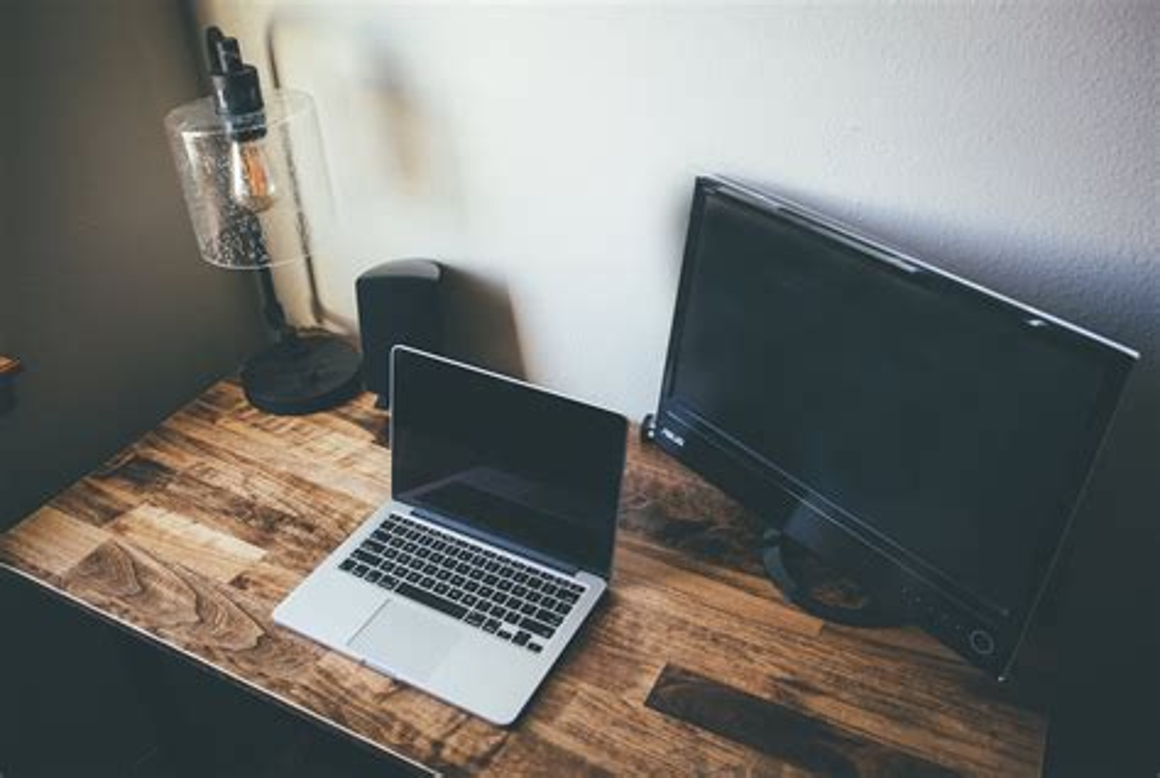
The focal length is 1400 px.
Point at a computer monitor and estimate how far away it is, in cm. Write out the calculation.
Position in the image: (884, 409)
Edges: (688, 258), (1055, 551)
Apparent size = sqrt((1055 - 688)**2 + (551 - 258)**2) = 470 px
Actual size ~ 42.5 cm
Distance = focal length * actual size / apparent size = 1400 * 42.5 / 470 = 126.6 cm
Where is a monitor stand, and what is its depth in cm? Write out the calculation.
Position in the image: (821, 585)
Edges: (762, 549), (901, 625)
Apparent size = sqrt((901 - 762)**2 + (625 - 549)**2) = 158 px
Actual size ~ 15.9 cm
Distance = focal length * actual size / apparent size = 1400 * 15.9 / 158 = 140.9 cm
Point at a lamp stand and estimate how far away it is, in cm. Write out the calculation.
Position in the image: (299, 365)
Edges: (258, 272), (331, 407)
Apparent size = sqrt((331 - 258)**2 + (407 - 272)**2) = 153 px
Actual size ~ 18.4 cm
Distance = focal length * actual size / apparent size = 1400 * 18.4 / 153 = 168.4 cm
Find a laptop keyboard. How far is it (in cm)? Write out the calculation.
Position in the image: (466, 581)
Edges: (360, 546), (566, 615)
Apparent size = sqrt((566 - 360)**2 + (615 - 546)**2) = 217 px
Actual size ~ 21.6 cm
Distance = focal length * actual size / apparent size = 1400 * 21.6 / 217 = 139.4 cm
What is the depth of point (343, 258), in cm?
171.9
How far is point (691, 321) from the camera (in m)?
1.42
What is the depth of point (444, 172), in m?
1.57
